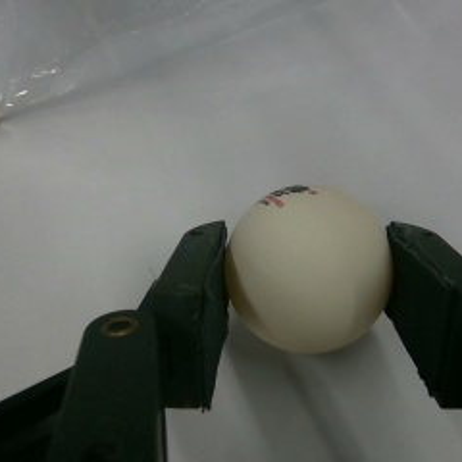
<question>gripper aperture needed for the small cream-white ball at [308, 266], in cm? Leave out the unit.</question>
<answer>3.1</answer>
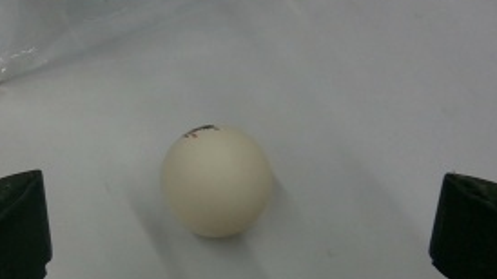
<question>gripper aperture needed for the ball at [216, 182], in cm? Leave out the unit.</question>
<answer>3.9</answer>
